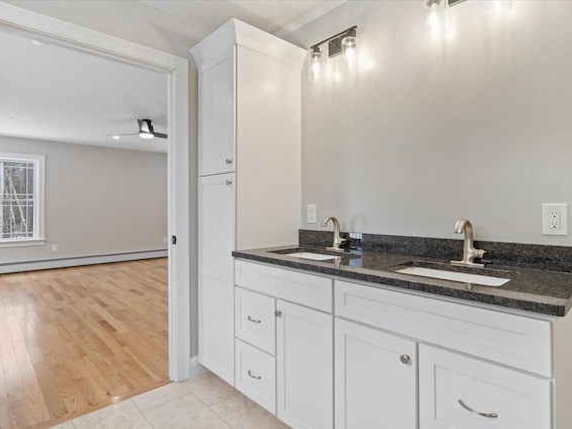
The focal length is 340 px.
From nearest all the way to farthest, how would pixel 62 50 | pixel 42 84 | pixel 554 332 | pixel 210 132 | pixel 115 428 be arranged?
pixel 554 332, pixel 115 428, pixel 210 132, pixel 62 50, pixel 42 84

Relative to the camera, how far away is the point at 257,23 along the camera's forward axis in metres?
2.28

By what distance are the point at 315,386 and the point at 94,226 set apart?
21.9 ft

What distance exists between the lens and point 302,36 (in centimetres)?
227

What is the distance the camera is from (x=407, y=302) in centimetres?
114

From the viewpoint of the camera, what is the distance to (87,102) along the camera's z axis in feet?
13.6

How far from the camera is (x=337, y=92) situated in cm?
206

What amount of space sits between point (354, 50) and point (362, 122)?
1.39 ft

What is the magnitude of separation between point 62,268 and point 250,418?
6076 mm

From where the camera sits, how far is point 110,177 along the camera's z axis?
7.06 metres

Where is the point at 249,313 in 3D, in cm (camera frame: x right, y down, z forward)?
(-19, 53, 183)

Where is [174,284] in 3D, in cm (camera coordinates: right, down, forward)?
(-73, 46, 227)

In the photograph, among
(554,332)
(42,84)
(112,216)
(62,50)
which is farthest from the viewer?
(112,216)

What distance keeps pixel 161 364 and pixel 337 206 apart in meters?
1.71

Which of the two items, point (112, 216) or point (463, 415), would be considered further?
point (112, 216)

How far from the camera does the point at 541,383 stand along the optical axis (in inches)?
33.4

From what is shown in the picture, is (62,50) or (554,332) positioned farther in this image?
(62,50)

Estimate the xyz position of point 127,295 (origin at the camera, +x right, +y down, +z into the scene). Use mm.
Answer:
(-2035, 1047, 4463)

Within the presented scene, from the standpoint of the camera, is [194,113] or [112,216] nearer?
[194,113]

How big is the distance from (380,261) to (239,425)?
113 centimetres

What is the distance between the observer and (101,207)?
697 centimetres

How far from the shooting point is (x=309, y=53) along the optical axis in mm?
2204

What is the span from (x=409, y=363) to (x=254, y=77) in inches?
66.7
